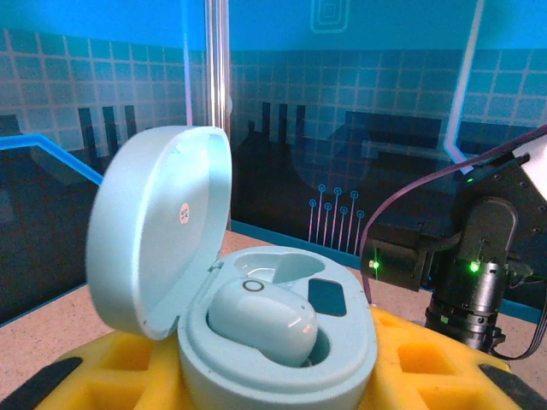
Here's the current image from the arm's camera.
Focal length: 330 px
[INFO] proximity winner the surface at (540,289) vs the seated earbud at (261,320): the seated earbud at (261,320)
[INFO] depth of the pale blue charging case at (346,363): 5.4 cm
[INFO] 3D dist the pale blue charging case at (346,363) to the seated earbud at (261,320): 1.6 cm
